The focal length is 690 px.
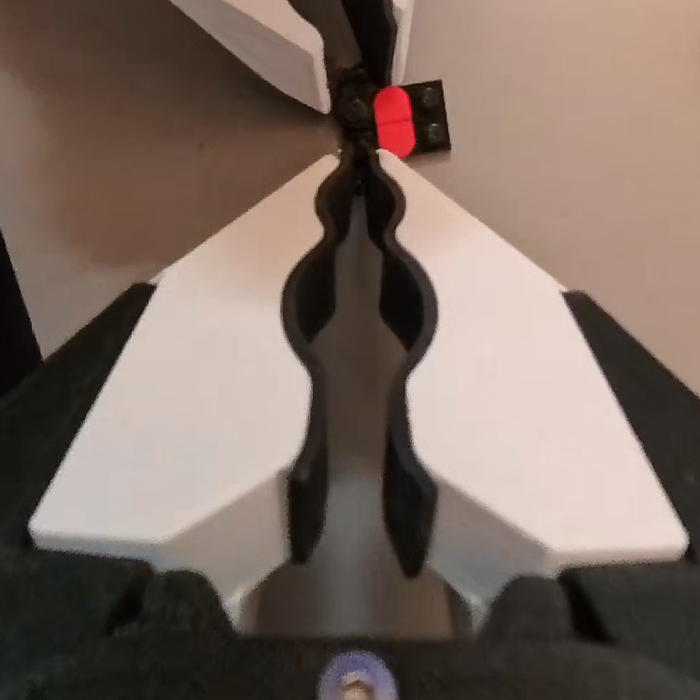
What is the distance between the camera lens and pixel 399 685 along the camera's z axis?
5.7 cm

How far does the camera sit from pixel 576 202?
0.155 metres

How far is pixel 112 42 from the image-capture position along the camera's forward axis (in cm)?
15.3

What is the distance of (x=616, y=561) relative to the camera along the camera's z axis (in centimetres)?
6.8

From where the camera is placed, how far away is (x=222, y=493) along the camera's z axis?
0.236 ft

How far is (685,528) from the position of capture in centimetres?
6.9
